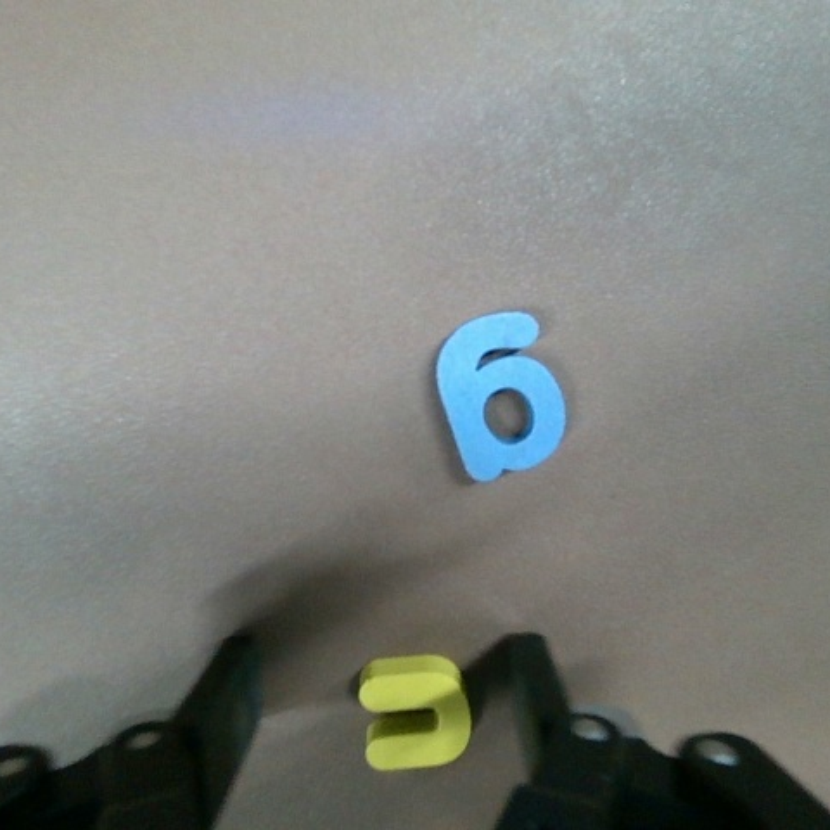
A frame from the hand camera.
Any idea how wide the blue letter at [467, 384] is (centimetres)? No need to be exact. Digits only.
2

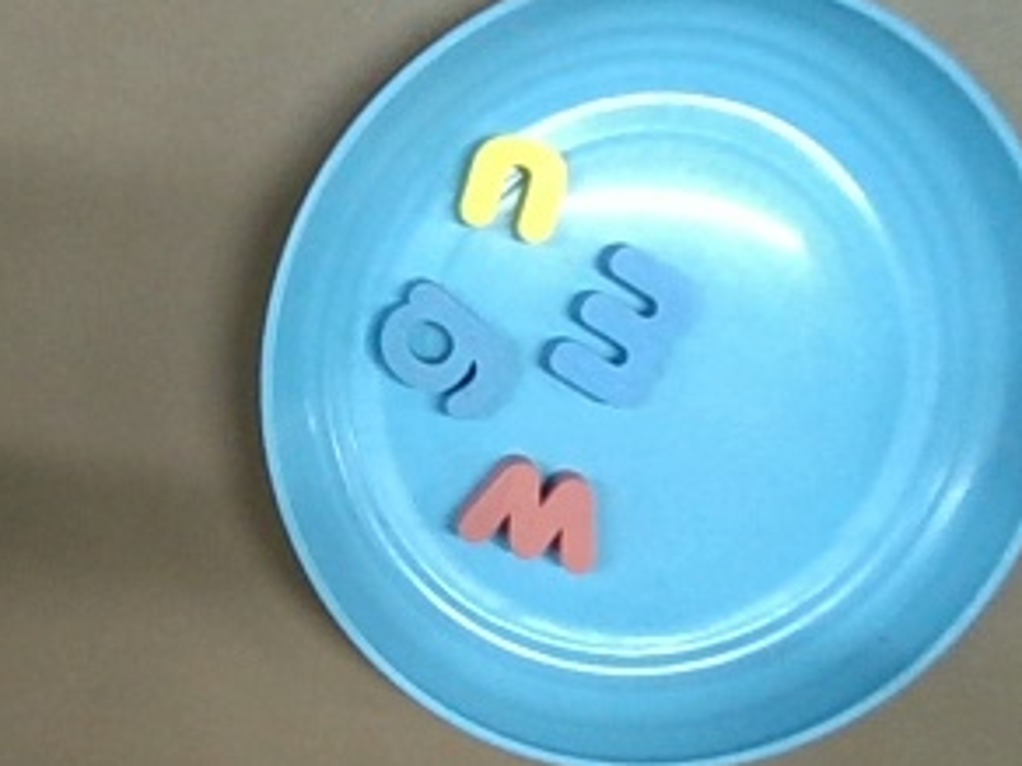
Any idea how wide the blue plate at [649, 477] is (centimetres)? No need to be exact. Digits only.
20

